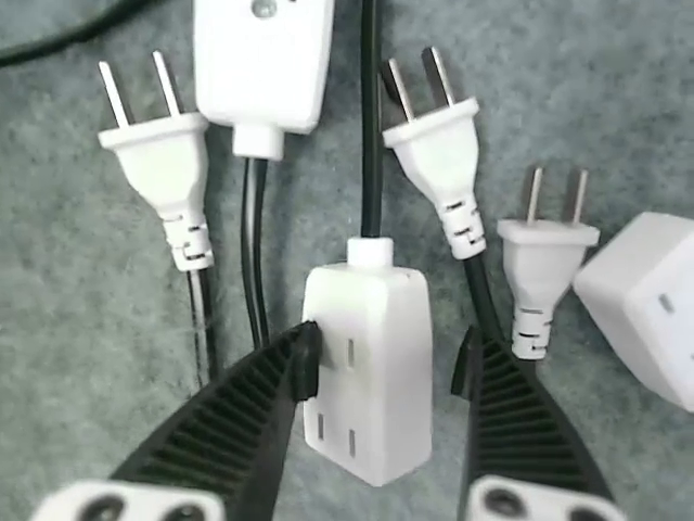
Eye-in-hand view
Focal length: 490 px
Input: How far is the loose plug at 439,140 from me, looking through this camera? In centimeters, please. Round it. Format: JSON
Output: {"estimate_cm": 13}
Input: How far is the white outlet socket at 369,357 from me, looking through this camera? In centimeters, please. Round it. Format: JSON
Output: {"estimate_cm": 12}
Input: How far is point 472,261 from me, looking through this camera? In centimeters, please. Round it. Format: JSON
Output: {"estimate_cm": 14}
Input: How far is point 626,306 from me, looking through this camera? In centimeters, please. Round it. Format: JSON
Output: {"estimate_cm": 12}
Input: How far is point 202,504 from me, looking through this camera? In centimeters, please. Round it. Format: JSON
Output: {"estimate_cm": 7}
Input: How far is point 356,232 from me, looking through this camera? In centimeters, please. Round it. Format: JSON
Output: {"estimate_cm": 14}
